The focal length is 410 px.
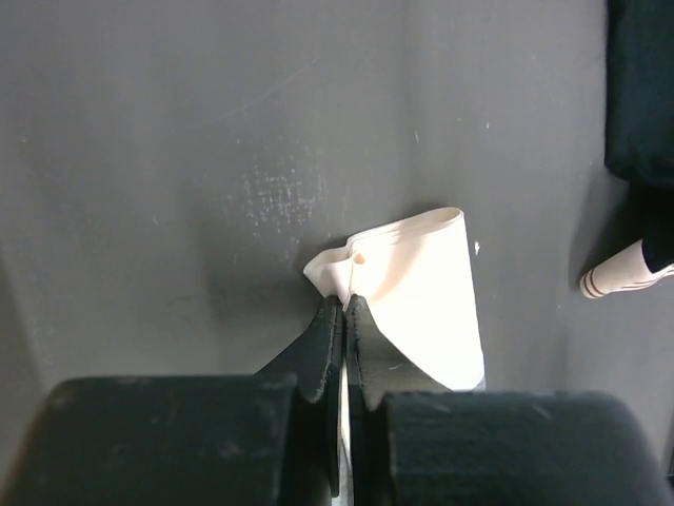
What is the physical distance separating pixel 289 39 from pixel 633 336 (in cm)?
28.6

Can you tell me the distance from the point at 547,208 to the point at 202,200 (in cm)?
16.0

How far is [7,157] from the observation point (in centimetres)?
9.7

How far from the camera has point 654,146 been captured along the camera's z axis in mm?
210

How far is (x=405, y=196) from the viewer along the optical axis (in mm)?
156

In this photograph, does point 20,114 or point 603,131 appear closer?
point 20,114

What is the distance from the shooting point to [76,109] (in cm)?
10.2

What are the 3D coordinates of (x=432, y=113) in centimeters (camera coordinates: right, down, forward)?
(3.3, -5.2, 15.3)

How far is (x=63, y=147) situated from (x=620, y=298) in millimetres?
291

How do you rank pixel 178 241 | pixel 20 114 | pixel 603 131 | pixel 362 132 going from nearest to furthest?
pixel 20 114 < pixel 178 241 < pixel 362 132 < pixel 603 131

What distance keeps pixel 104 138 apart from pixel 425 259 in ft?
0.356

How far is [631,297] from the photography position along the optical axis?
0.851ft

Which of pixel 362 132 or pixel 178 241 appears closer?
pixel 178 241

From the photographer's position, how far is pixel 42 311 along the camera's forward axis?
10.8 centimetres

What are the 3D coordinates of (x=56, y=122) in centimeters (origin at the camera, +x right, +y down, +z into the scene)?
(-7.1, -3.2, 10.0)

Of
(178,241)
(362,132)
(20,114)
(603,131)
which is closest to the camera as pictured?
(20,114)

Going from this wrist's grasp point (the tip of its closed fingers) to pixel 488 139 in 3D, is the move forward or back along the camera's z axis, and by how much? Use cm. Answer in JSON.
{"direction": "forward", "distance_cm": 2.0}

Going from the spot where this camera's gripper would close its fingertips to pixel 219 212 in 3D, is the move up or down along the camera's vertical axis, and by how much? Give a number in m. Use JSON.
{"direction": "up", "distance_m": 0.032}

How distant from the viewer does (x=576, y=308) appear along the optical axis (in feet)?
0.756

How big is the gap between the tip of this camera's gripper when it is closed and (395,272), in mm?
22

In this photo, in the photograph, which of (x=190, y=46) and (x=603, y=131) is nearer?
(x=190, y=46)

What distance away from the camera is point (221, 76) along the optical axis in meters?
0.116

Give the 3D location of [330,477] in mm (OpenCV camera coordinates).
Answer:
(-2, 38, 70)

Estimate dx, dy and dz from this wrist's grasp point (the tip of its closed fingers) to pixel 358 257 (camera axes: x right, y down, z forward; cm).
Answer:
(0.5, -1.8, -0.5)

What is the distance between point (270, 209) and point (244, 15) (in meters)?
0.056

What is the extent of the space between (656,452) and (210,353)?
15.30 inches

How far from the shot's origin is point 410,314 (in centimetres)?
15.5
